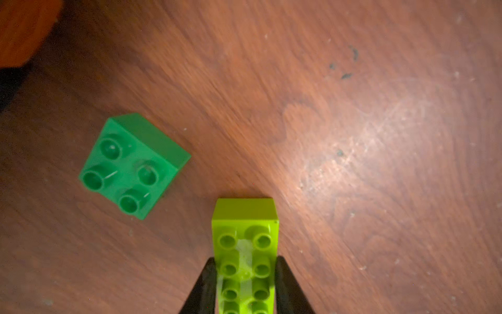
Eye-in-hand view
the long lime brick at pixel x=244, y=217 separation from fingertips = 2.8 centimetres
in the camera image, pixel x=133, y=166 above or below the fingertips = above
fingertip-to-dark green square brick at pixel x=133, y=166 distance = 7.2 centimetres
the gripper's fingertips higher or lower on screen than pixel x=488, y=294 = higher
